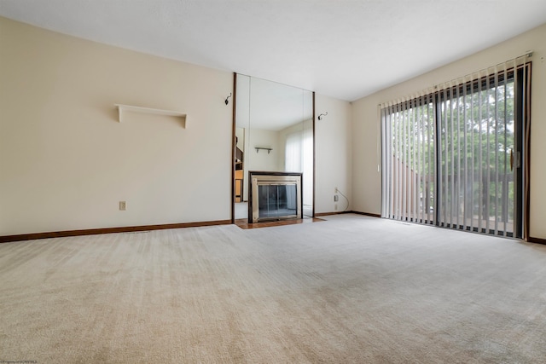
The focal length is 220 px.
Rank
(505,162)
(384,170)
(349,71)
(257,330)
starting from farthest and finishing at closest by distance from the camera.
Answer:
(384,170)
(349,71)
(505,162)
(257,330)

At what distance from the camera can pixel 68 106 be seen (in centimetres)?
257

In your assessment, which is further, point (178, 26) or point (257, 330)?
point (178, 26)

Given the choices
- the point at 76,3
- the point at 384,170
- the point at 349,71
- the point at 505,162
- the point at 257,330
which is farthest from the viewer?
the point at 384,170

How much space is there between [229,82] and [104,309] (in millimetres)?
3223

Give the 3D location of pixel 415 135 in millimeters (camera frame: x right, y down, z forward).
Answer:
(2297, -759, 3572)

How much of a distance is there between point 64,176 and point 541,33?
5549 mm

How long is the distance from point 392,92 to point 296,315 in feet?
13.9

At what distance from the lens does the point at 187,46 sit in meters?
2.80

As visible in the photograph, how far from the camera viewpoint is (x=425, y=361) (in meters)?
0.80

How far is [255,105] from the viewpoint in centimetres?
372

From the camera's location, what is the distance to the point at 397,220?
3.84 metres

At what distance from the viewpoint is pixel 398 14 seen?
2.21 meters

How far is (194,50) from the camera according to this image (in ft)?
9.46

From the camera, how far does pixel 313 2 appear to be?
2.09 m

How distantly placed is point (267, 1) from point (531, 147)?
325 centimetres

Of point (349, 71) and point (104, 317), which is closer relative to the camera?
point (104, 317)

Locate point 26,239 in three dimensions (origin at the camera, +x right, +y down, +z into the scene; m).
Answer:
(-2.64, 0.62, 2.37)

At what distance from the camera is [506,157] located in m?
2.62

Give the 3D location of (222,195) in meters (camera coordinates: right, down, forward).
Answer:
(-0.78, 0.21, 3.41)

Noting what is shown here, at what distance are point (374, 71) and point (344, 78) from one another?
466 millimetres

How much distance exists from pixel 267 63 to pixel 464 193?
3.26 meters

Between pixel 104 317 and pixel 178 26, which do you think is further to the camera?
pixel 178 26
